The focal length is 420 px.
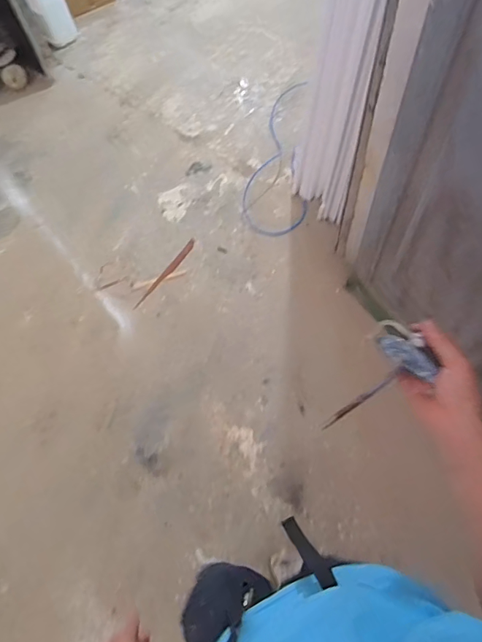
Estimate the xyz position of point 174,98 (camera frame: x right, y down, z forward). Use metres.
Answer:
(-0.396, -1.318, 2.502)

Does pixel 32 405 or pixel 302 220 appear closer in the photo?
pixel 32 405

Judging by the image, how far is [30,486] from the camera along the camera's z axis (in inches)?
60.92

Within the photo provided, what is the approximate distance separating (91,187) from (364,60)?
1.450 meters

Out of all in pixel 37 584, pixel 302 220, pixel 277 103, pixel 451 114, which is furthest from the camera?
pixel 277 103

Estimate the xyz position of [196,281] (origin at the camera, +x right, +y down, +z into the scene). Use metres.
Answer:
(-0.200, -0.177, 1.876)

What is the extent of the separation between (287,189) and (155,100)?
3.576 ft

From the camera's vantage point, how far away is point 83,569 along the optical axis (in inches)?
55.35

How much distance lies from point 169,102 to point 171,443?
6.493ft

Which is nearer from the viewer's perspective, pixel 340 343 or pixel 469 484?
pixel 469 484

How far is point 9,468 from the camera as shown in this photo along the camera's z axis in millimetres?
1598

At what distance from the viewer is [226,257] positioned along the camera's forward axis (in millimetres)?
1936

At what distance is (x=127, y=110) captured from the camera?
247.8 centimetres

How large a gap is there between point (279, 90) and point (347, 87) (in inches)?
43.01

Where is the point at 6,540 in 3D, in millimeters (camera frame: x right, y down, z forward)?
(-823, 774, 1483)

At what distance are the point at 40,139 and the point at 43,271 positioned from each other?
886 mm

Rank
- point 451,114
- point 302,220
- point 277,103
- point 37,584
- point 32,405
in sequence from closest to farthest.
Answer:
point 451,114
point 37,584
point 32,405
point 302,220
point 277,103

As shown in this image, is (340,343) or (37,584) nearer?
(37,584)

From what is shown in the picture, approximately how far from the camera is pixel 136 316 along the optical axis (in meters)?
1.809

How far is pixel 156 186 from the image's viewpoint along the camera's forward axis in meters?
2.181

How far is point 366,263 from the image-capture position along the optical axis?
1.528 m

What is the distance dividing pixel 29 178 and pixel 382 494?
2.213 m

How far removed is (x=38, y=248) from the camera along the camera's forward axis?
2027 millimetres
